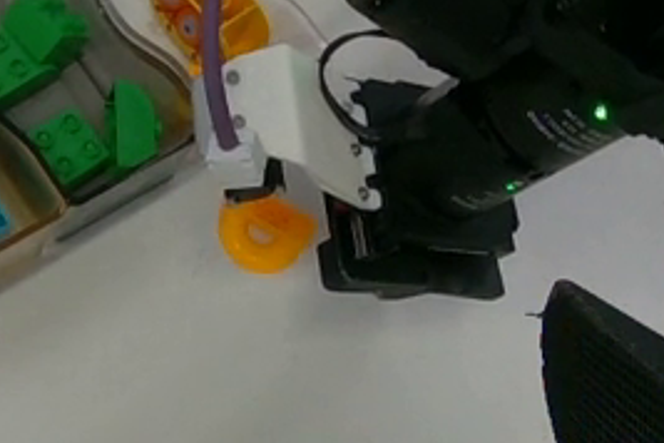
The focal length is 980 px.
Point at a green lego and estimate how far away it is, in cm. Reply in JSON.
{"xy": [130, 110], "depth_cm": 48.3}
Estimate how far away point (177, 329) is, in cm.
48.3
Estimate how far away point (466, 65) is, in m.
0.344
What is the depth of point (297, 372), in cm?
49.5
